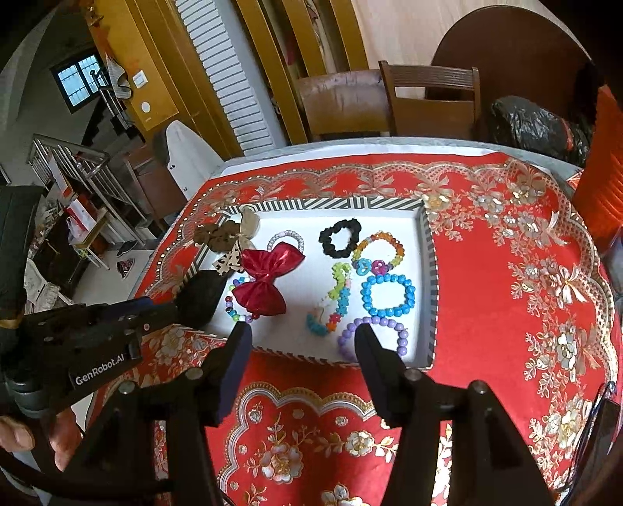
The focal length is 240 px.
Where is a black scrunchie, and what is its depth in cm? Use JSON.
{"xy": [353, 225], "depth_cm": 31.5}
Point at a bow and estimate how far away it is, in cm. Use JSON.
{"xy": [258, 296], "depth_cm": 28.5}
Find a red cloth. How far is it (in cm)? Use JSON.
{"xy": [303, 436], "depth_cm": 19.6}
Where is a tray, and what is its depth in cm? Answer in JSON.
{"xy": [403, 218], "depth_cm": 32.6}
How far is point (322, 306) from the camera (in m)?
0.280
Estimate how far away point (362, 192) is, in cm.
39.3
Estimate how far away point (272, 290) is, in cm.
28.7
